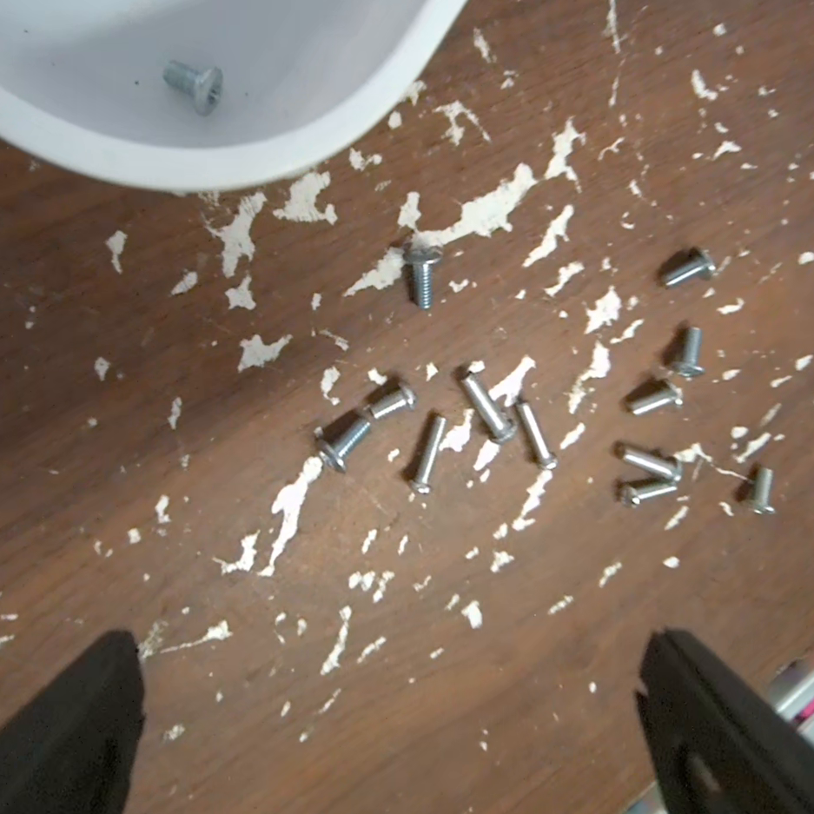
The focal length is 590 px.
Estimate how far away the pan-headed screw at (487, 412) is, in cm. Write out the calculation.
Actual size ≈ 2.4 cm
Opposite edges: (459, 376), (510, 440)
Size in pixels = √((510 - 459)² + (440 - 376)²) = 82 px
Distance = focal length · actual size / size in pixels = 590 · 2.4 / 82 = 17.3 cm
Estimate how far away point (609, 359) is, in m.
0.197
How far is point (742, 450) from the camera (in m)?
0.222
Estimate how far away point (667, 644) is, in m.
0.090
